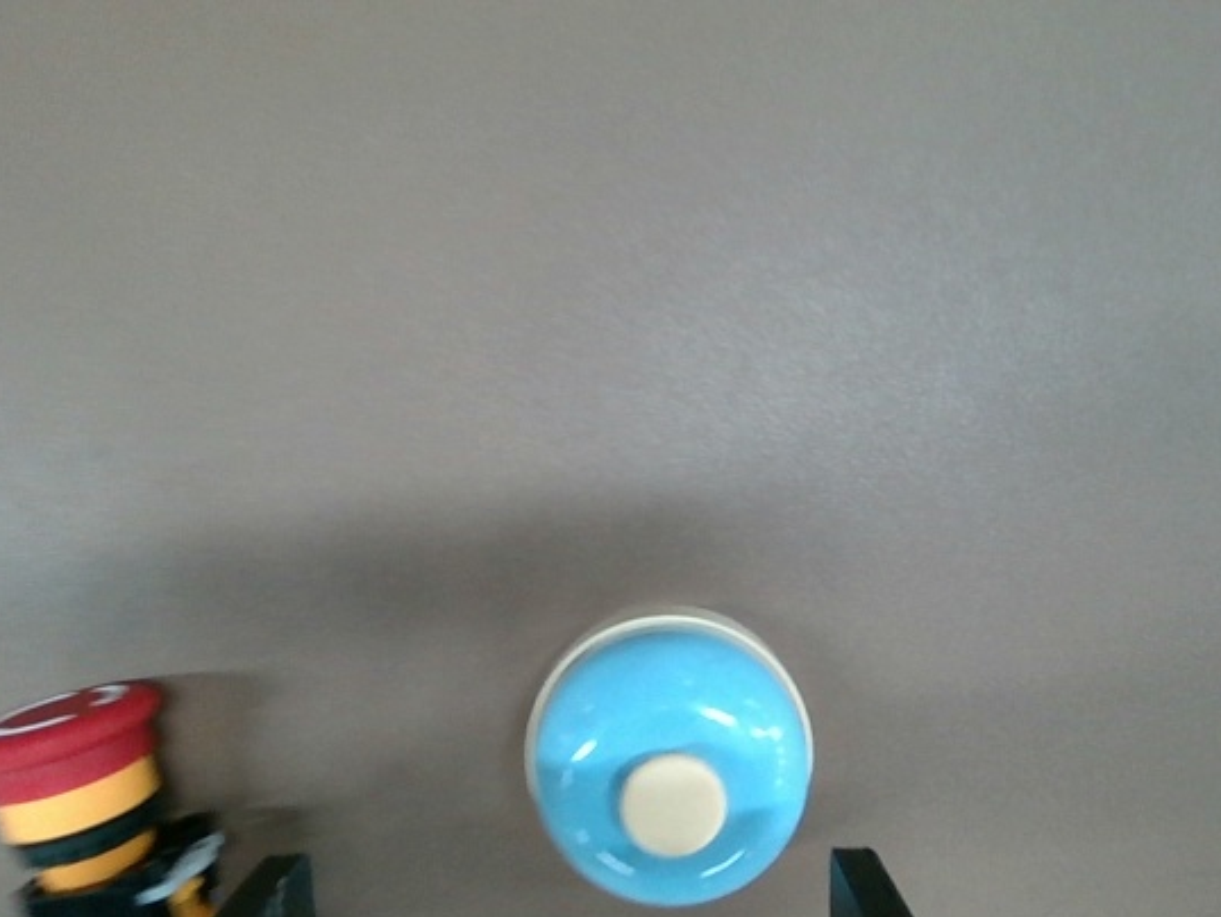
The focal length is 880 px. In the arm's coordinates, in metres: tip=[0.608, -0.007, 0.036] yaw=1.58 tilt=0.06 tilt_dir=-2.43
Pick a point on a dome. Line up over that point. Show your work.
Dome: pixel (670, 772)
Spot straight below the gripper: (577, 839)
Offset right in the picture: about 0.019 m
Offset up in the picture: about 0.016 m
Picture right, in the arm's axes = (cos(yaw), sin(yaw)) = (cos(1.58), sin(1.58)) = (-0.009, 1.000)
Picture up, in the arm's axes = (-sin(yaw), cos(yaw)) = (-1.000, -0.009)
Move = offset right * picture right + offset up * picture up = 0.019 * (-0.009, 1.000) + 0.016 * (-1.000, -0.009) = (-0.016, 0.019) m
New position = tip + move = (0.608, -0.007) + (-0.016, 0.019) = (0.592, 0.012) m
Distance to move = sqrt((-0.016)^2 + 0.019^2) = 0.025 m
Already lined up (within 0.02 m)? 0.025 >= 0.02, so no
